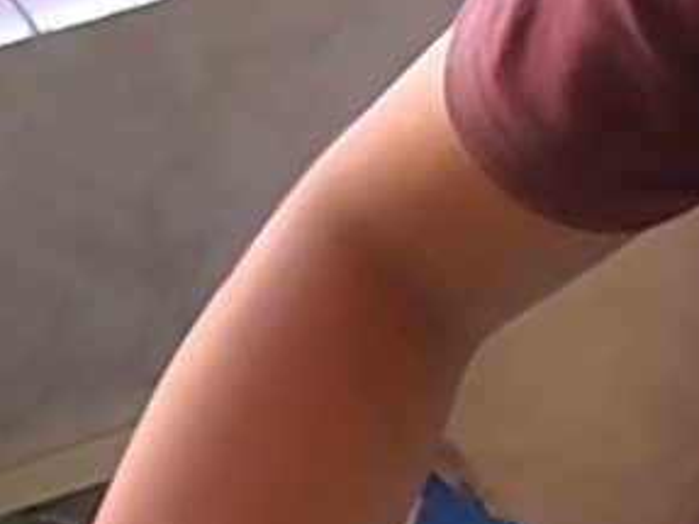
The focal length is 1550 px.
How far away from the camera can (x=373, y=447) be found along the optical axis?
0.463 metres

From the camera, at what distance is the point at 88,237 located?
3.382ft

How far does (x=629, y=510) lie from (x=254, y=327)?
1.079 m

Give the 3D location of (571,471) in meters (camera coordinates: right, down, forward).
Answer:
(0.205, 0.194, 1.446)

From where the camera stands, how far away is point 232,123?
1.035 m

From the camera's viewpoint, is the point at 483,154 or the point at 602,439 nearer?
the point at 483,154

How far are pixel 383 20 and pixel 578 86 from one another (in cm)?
67.5

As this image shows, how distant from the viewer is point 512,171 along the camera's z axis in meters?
0.406

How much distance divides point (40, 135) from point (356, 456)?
1.859 feet

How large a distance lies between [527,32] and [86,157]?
64.2 centimetres

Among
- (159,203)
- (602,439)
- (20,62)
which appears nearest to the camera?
(20,62)

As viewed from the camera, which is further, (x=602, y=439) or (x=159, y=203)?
(x=602, y=439)

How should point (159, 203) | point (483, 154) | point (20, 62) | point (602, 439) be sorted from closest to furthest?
point (483, 154), point (20, 62), point (159, 203), point (602, 439)

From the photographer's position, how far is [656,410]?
4.749 ft

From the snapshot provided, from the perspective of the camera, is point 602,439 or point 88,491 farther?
point 602,439

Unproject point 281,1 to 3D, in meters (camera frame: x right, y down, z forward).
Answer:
(-0.045, -0.170, 1.004)

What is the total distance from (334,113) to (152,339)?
0.671ft

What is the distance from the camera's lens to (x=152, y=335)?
1086 millimetres

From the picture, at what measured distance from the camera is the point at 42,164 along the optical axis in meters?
0.988

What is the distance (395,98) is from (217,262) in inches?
24.64

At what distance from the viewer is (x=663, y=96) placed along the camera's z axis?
380mm

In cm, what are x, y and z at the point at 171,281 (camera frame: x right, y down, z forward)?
(-12.4, 1.3, 107.4)

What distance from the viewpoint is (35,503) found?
3.624 ft
